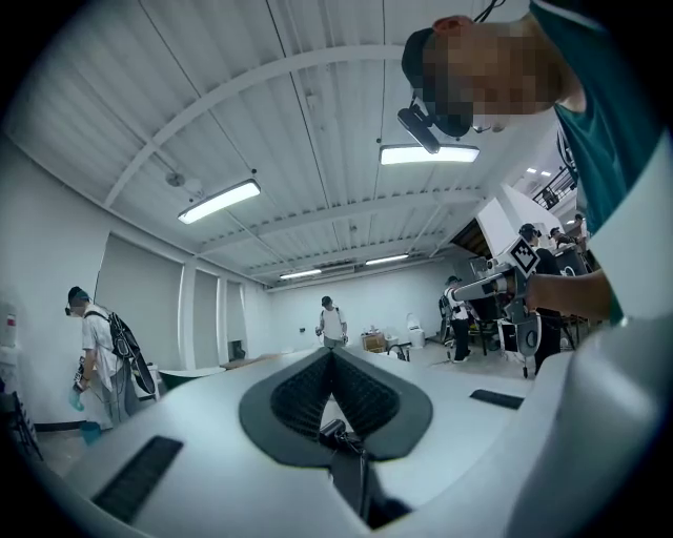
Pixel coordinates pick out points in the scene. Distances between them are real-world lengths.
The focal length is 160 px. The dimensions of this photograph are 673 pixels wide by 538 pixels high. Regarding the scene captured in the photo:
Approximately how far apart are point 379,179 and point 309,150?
1.019 m

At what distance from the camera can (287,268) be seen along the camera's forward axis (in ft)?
13.816

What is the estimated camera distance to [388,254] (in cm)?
448.9

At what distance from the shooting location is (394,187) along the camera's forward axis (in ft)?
7.014

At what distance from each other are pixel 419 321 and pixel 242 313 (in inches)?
213.00

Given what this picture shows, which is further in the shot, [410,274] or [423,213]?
[410,274]

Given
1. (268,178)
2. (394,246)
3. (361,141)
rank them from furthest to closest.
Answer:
(394,246) > (268,178) > (361,141)

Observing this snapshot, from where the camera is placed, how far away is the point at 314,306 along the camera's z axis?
16.524 feet

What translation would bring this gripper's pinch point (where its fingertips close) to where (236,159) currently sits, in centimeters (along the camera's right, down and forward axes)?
(-103.7, -121.2, 120.7)

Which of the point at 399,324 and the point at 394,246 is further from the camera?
the point at 399,324

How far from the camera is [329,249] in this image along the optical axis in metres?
3.975

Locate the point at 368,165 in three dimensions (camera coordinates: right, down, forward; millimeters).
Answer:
(426, -1270, 1719)

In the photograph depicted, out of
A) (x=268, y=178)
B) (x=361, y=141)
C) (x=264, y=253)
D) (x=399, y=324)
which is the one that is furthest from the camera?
(x=399, y=324)

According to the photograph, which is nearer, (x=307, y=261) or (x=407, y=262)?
(x=307, y=261)

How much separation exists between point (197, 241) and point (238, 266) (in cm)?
142.9

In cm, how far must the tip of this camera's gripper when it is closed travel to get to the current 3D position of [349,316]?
499.4

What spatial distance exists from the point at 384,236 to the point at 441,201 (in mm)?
1620

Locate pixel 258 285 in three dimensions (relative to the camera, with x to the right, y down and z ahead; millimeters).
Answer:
(-2533, 555, 5007)

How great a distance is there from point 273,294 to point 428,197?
5135 mm

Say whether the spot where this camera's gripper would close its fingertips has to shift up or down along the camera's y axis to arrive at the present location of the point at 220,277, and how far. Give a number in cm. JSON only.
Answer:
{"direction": "down", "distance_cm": 17.6}

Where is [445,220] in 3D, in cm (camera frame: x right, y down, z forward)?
(264.9, -116.0, 322.8)

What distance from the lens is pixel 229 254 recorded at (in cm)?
327.6

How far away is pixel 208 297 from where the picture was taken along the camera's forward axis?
3.076 m

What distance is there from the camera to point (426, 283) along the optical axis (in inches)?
189.05

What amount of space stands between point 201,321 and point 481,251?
7243 millimetres

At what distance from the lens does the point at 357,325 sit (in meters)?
4.788

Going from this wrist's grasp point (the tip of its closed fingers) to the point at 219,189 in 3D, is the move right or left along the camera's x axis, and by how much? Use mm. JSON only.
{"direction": "left", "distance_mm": 1446}
